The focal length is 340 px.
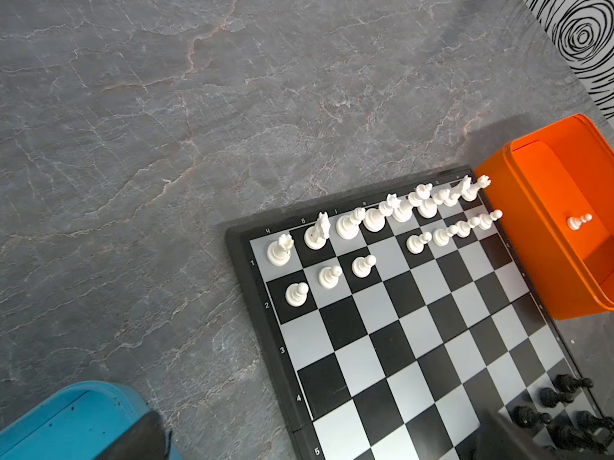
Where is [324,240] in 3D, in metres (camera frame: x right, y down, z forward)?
(0.014, 0.008, 0.268)

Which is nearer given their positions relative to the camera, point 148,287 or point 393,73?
point 148,287

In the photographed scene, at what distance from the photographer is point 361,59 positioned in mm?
404

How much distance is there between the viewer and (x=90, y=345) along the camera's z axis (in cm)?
22.0

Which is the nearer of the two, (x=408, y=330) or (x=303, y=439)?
(x=303, y=439)

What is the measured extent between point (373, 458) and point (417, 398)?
53 millimetres

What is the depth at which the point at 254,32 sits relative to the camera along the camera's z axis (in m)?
0.366

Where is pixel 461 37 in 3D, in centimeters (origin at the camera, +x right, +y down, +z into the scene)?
(23.2, -26.8, 49.4)

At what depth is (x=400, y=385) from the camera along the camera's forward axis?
253 mm

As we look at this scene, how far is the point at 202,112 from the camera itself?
31.0 centimetres

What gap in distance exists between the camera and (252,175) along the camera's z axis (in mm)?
301

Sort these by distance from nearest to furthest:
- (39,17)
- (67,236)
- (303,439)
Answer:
(303,439)
(67,236)
(39,17)

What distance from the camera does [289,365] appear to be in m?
0.234

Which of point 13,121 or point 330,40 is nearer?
point 13,121

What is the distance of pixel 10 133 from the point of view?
0.254 m

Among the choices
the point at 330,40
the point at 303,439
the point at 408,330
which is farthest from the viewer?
the point at 330,40

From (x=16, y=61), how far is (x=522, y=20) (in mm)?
716

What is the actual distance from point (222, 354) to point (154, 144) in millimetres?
169

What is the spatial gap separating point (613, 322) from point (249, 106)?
0.468m

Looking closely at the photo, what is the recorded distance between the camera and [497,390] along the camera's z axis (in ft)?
0.905

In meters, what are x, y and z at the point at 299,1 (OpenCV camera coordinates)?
(-0.008, -0.256, 0.407)

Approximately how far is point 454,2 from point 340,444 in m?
0.601

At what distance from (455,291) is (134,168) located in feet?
0.953
